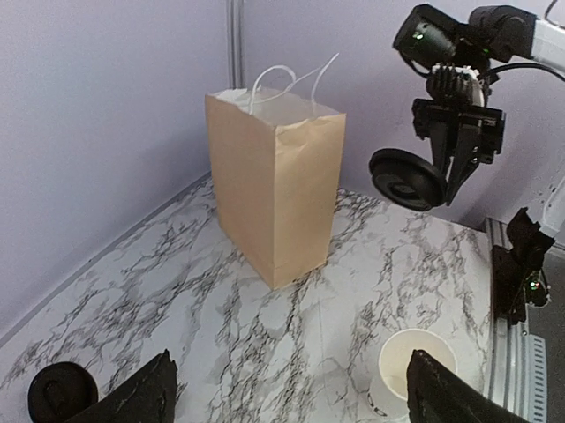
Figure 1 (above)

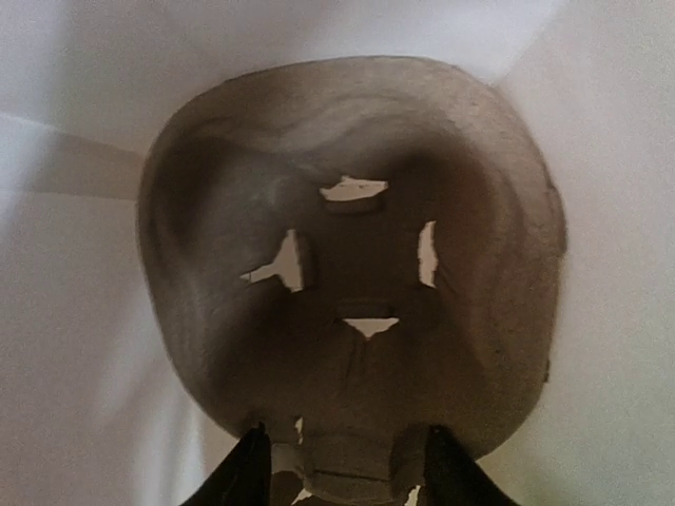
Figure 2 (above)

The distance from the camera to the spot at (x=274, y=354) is 11.7 cm.
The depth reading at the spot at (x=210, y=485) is 6.2 cm.
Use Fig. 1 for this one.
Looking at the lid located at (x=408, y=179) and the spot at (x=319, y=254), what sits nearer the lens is the lid located at (x=408, y=179).
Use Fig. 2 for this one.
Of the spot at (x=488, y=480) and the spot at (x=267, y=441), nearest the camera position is the spot at (x=488, y=480).
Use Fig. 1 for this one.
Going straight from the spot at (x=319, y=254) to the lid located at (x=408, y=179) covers 27.7 cm.
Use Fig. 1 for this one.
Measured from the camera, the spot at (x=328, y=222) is 46.7 cm away.
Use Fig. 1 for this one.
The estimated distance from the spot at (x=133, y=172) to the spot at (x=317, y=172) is 42.3 cm.
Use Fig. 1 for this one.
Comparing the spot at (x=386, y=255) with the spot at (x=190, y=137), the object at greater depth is the spot at (x=190, y=137).
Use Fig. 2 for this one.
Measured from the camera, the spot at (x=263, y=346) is 11.8 cm away.
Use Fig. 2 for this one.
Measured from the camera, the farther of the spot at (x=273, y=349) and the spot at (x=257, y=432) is the spot at (x=273, y=349).
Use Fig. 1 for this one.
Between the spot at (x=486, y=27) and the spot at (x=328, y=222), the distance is 35.5 cm.
